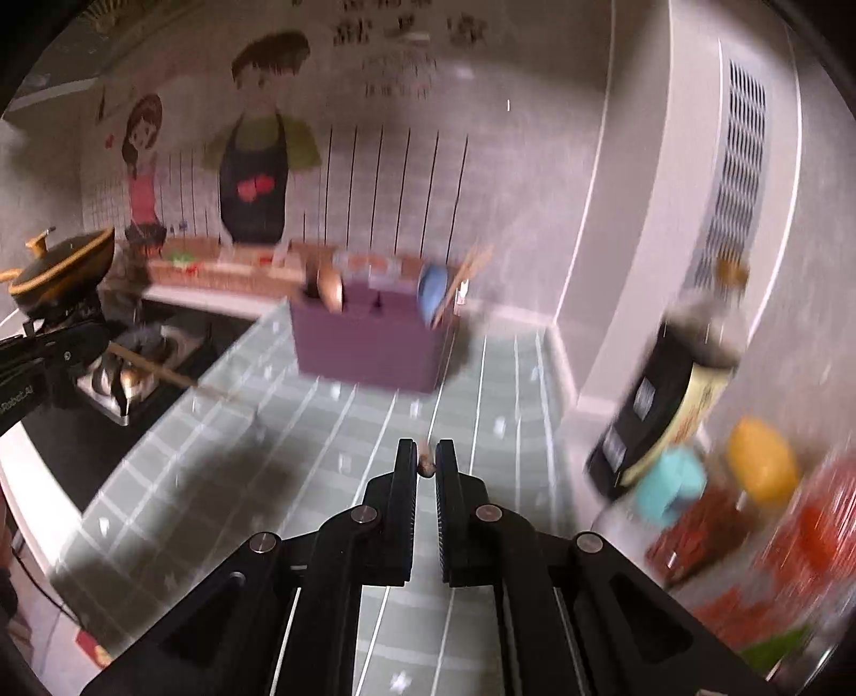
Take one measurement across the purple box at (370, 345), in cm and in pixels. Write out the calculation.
Actual size ≈ 18.6 cm
Opposite edges: (294, 341), (448, 350)
Apparent size = √((448 - 294)² + (350 - 341)²) = 154 px
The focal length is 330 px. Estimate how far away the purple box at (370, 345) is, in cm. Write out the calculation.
Distance = focal length · actual size / apparent size = 330 · 18.6 / 154 = 39.9 cm
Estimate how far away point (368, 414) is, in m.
0.368
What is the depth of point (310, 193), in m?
0.456
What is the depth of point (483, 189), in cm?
41.5
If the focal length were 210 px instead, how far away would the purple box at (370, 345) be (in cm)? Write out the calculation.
Distance = focal length · actual size / apparent size = 210 · 18.6 / 154 = 25.4 cm
